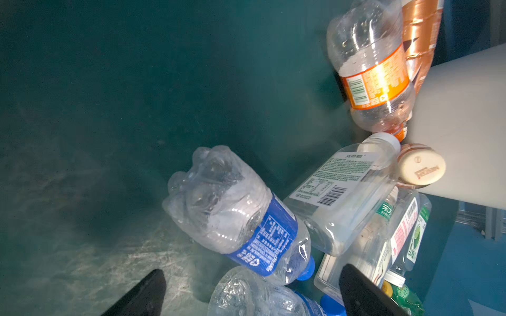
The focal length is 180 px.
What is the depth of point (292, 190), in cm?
20.3
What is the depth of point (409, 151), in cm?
17.6
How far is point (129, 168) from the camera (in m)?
0.120
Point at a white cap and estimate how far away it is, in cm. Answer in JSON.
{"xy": [385, 136], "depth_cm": 21.0}
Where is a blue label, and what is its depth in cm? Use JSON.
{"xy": [259, 255], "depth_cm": 11.3}
